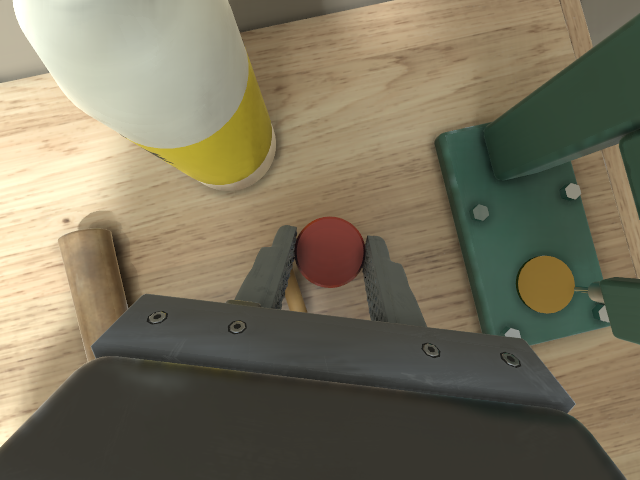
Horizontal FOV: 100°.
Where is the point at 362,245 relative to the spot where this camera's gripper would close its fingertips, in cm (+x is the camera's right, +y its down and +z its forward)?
(1.8, 0.0, -1.2)

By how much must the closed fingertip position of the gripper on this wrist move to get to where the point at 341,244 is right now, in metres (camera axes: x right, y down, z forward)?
(0.006, 0.000, -0.012)

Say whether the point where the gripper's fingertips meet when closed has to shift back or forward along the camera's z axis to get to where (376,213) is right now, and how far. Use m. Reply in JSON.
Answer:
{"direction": "forward", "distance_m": 0.061}

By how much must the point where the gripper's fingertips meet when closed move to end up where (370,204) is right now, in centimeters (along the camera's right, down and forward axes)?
(3.6, -3.3, 6.1)

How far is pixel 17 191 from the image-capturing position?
0.726ft

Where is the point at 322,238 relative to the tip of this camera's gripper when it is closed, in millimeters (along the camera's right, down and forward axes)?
(-5, -4, -11)

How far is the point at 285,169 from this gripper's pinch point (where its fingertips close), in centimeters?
9.4

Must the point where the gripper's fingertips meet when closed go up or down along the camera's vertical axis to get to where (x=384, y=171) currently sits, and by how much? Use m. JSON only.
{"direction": "up", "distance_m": 0.061}

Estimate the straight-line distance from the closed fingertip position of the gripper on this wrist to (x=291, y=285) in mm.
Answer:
62

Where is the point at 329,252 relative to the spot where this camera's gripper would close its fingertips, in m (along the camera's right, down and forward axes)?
(-0.001, 0.004, -0.012)

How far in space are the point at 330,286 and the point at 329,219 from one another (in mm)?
38

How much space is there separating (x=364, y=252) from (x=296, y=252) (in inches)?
1.53

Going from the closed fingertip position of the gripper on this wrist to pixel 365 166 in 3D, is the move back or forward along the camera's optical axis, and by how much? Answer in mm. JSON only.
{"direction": "forward", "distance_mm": 62}

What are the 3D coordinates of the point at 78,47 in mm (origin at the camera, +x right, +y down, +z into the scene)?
(-77, -61, 85)

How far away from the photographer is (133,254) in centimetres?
22.0

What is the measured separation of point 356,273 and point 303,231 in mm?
38

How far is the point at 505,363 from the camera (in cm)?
6.8

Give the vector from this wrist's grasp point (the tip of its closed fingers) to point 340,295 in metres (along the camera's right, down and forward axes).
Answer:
(0.011, 0.043, 0.057)

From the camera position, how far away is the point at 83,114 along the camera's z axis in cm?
22.5

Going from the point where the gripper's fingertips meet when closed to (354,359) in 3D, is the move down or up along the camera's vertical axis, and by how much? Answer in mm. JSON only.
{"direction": "down", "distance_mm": 26}
